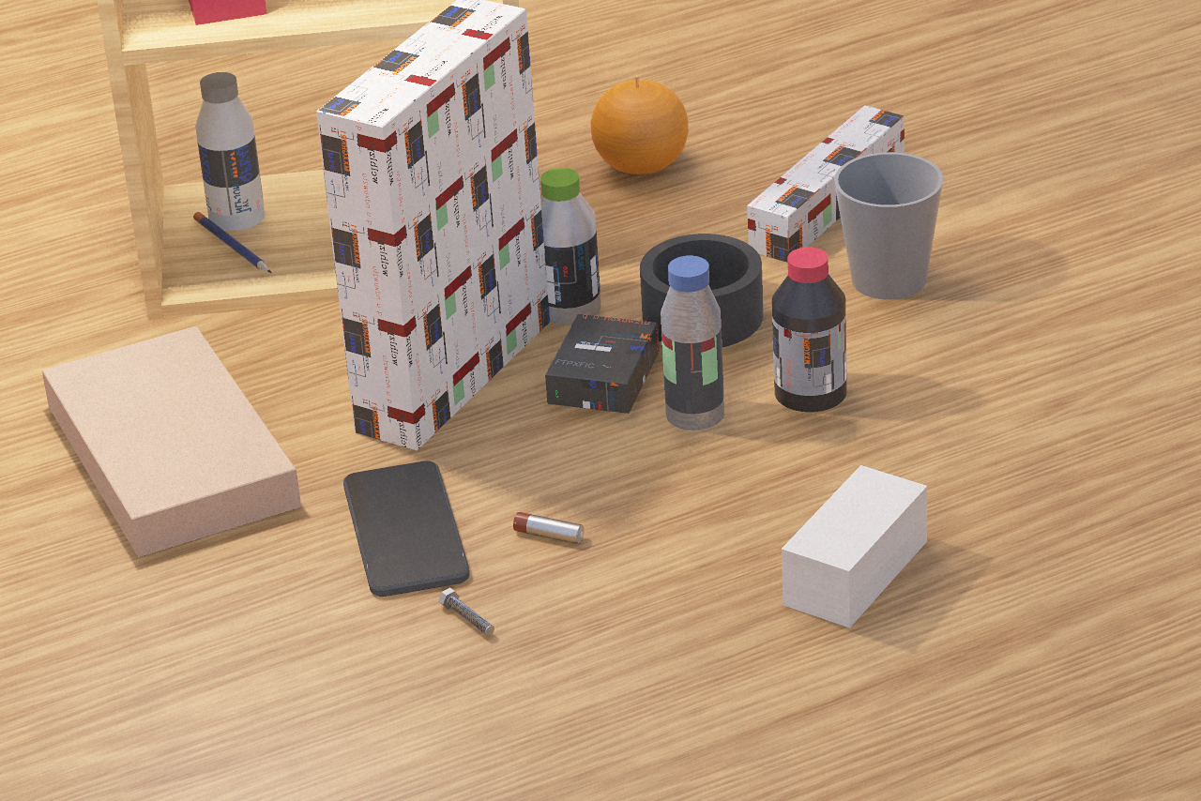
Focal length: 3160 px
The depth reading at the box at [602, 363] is 2.40 metres.
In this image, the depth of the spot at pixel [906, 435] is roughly 2.35 metres.
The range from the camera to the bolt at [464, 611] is 2.19 metres.
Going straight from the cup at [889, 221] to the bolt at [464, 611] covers 0.50 metres.
